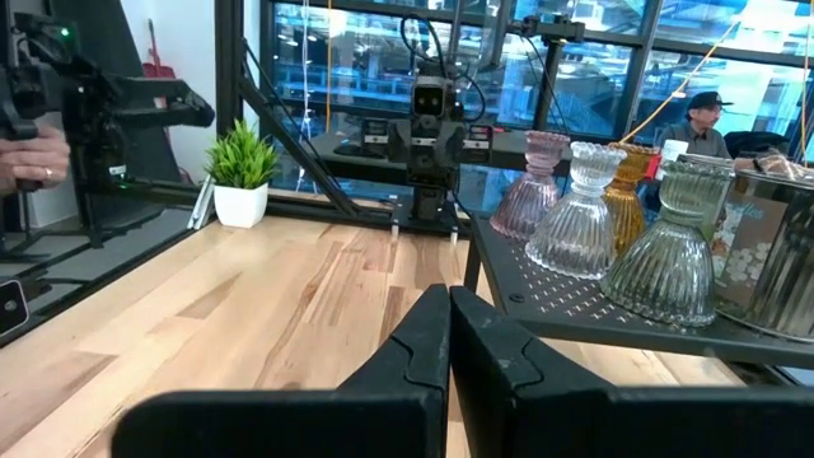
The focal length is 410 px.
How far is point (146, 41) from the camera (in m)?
2.621
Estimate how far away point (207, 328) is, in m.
0.410
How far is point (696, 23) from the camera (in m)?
2.708
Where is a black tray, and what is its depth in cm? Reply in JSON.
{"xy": [557, 304], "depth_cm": 25.3}
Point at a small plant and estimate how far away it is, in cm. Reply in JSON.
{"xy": [242, 153], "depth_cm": 66.1}
